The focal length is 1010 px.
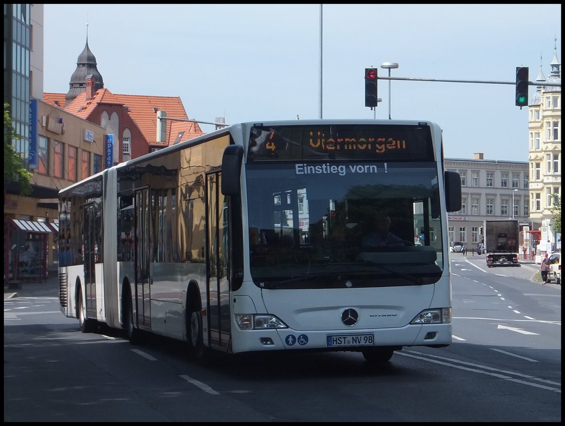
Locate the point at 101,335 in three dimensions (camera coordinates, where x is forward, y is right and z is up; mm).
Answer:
(19656, -3512, -2386)

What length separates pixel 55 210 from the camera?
67.0 metres

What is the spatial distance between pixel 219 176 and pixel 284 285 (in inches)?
66.4

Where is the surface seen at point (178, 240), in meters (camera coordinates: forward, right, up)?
(13.62, -1.40, -0.37)

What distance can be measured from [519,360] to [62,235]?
38.2 feet

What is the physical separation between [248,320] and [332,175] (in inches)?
73.3

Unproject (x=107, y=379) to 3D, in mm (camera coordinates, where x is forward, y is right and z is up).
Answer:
(11773, -2043, -1939)

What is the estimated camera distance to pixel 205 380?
37.8 ft

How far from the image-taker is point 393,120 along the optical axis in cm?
1174

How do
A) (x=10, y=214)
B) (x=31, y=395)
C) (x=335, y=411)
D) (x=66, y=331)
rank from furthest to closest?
(x=10, y=214) > (x=66, y=331) > (x=31, y=395) > (x=335, y=411)

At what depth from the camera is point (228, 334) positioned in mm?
11320

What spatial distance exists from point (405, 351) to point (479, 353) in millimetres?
1162

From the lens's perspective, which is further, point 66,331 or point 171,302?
point 66,331

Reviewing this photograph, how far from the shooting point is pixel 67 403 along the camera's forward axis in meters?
9.77

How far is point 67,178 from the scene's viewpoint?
6788cm

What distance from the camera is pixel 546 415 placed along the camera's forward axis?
864cm

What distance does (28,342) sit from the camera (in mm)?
18062

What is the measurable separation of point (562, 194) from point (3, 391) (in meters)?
5.25

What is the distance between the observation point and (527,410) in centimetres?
894

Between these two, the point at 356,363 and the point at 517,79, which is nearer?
the point at 356,363

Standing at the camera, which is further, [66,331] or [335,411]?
[66,331]

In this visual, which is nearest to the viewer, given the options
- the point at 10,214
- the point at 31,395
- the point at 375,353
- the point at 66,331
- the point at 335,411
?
the point at 335,411

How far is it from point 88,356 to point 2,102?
7.71 m
